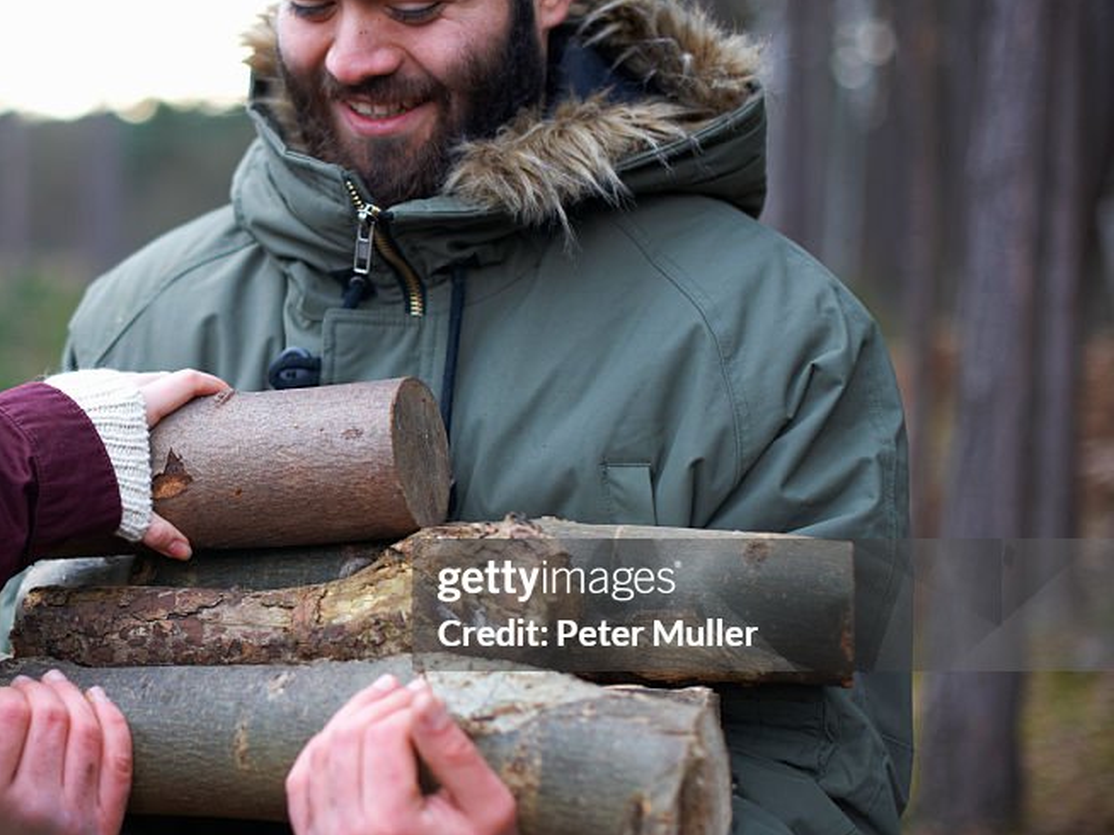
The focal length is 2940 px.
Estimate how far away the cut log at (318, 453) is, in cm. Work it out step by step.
Endpoints: (153, 481), (451, 459)
Real size ≈ 15.0 cm
Size in the image = √((451 - 153)² + (481 - 459)²) = 299 px
Depth = focal length · real size / size in the image = 2940 · 15.0 / 299 = 147.5 cm
